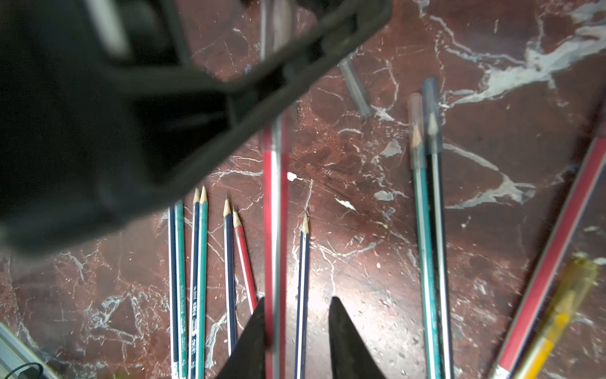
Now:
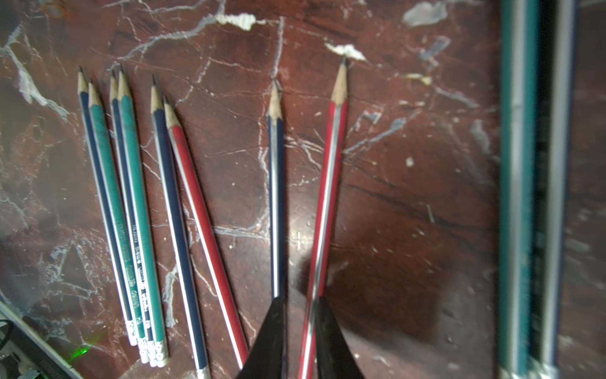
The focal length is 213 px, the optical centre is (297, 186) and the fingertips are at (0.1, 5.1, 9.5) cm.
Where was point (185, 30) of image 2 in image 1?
[252, 172]
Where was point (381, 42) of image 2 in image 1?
[363, 203]
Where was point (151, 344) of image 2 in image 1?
out of view
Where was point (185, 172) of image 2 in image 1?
[242, 255]
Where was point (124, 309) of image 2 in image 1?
[173, 352]
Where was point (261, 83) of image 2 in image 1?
[297, 210]
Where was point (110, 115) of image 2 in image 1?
[191, 211]
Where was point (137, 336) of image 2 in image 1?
[180, 376]
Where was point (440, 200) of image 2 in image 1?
[394, 288]
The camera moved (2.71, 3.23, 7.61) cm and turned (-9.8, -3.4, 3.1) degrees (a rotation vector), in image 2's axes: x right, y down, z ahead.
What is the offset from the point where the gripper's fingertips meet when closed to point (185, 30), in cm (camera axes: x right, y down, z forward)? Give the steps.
Same point in image 1: (252, 172)
Lens distortion: small, but non-square pixels can throw off triangulation
Estimated depth ≈ 10.9 cm
Right of the camera ≈ -5.7 cm
Down from the camera ≈ -7.4 cm
From the fingertips = (right, down, depth) − fingertips = (-5.7, -7.4, 10.9) − (0.1, 5.1, 9.5) = (-5.8, -12.5, 1.4) cm
Between the fingers? no
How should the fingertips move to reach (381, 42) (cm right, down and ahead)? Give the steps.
Same point in image 1: (363, 203)
Lens distortion: small, but non-square pixels can throw off triangulation
Estimated depth ≈ 7.9 cm
Right of the camera ≈ 3.1 cm
Down from the camera ≈ -5.0 cm
From the fingertips = (right, down, depth) − fingertips = (3.1, -5.0, 7.9) − (0.1, 5.1, 9.5) = (3.0, -10.1, -1.6) cm
Between the fingers? no
